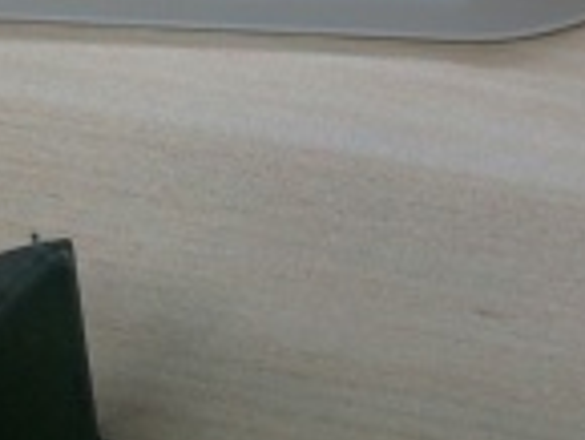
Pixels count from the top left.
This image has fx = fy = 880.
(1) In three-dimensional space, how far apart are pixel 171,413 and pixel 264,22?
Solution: 5.3 centimetres.
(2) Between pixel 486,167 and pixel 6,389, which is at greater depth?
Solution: Pixel 486,167.
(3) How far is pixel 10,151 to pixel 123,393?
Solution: 3.8 centimetres.
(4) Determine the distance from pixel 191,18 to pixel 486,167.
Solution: 4.5 centimetres.
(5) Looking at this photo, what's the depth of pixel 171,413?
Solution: 10.2 centimetres.
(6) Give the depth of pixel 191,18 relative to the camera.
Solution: 12.3 centimetres.
